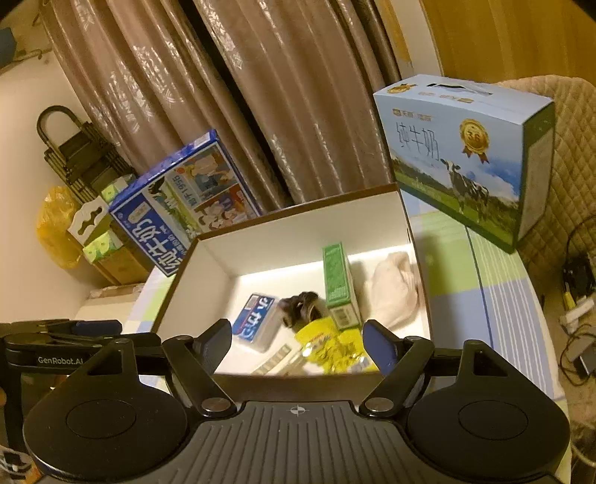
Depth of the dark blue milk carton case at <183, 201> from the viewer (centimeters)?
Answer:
53.4 centimeters.
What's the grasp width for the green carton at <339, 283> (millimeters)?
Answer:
34 millimeters.
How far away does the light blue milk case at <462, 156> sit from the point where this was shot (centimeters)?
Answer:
31.2 centimeters.
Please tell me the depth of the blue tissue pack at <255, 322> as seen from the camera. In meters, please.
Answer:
0.394 meters.
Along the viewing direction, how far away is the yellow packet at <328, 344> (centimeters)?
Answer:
33.7 centimeters.
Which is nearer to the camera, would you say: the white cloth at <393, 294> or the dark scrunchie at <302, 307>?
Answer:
The white cloth.
